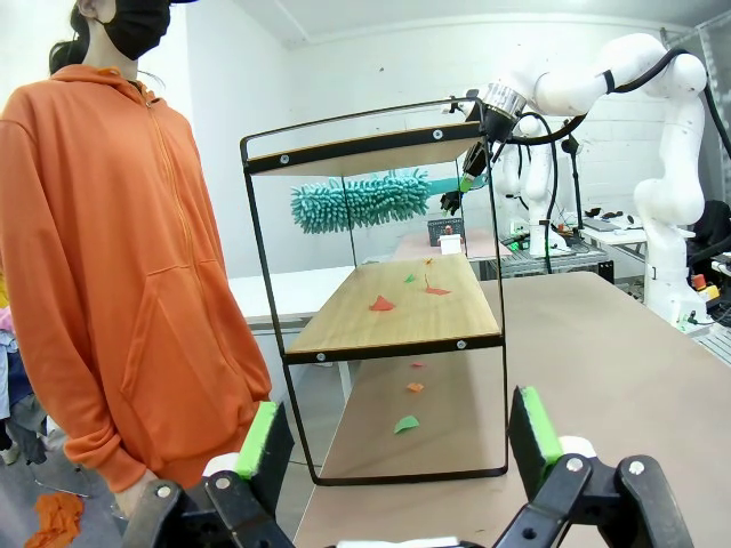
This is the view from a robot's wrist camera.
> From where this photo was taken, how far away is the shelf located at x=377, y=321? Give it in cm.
The depth is 42.5 centimeters.
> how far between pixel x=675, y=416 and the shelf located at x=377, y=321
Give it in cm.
I'd say 38.5 centimeters.
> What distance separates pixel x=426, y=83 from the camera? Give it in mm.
Its depth is about 3287 millimeters.
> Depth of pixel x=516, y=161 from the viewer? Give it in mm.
I'd say 2648 millimeters.
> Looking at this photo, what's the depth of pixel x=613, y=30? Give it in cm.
The depth is 293.4 centimeters.
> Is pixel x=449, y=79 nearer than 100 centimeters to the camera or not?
no
